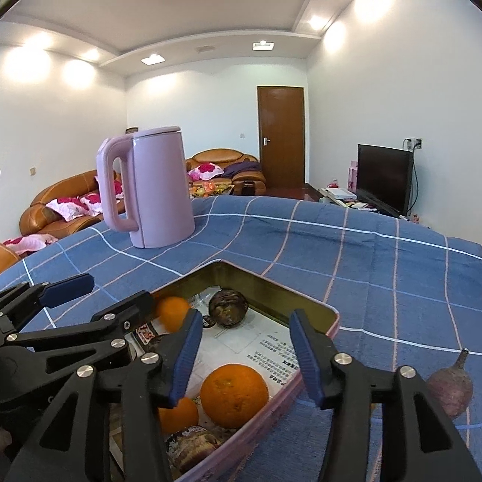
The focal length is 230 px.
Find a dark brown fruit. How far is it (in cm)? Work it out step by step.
Pixel: (228, 305)
Edge pixels: (210, 299), (244, 316)
Size in the image = √((244 - 210)² + (316 - 299)²) = 38 px
True size ≈ 3.7 cm
Distance from the camera = focal length × true size / size in the image = 230 × 3.7 / 38 = 22.4 cm
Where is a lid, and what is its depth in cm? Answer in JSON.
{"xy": [172, 128], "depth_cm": 33.9}
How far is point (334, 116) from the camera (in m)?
2.45
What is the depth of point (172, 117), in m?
3.58
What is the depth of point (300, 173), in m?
4.11
